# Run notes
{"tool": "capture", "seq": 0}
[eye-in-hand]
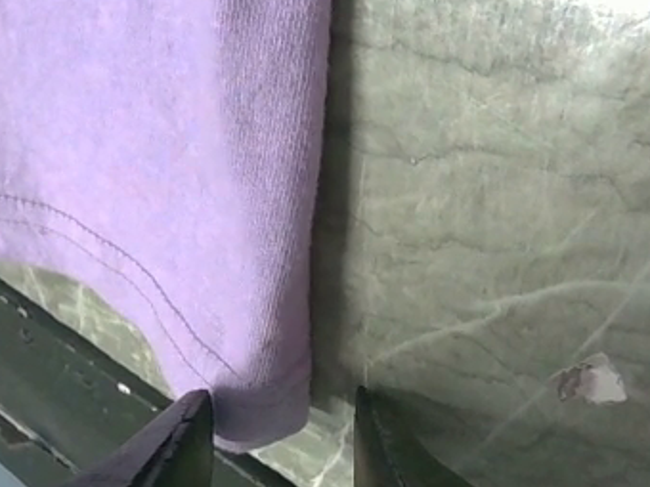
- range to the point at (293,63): 11.5 centimetres
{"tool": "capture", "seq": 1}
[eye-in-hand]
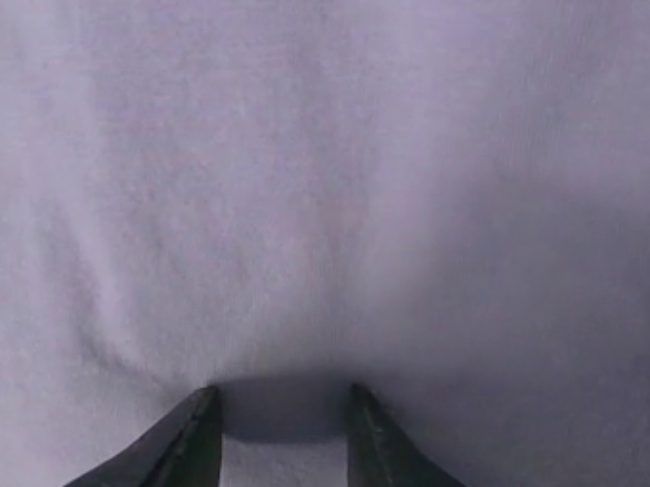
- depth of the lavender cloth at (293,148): 13.5 centimetres
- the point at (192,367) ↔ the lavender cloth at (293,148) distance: 5.3 centimetres
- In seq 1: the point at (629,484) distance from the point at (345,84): 8.6 centimetres
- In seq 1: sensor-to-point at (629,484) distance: 13.0 centimetres
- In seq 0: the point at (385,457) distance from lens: 10.4 centimetres
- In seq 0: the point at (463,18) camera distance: 10.0 centimetres
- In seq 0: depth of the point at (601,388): 11.0 centimetres
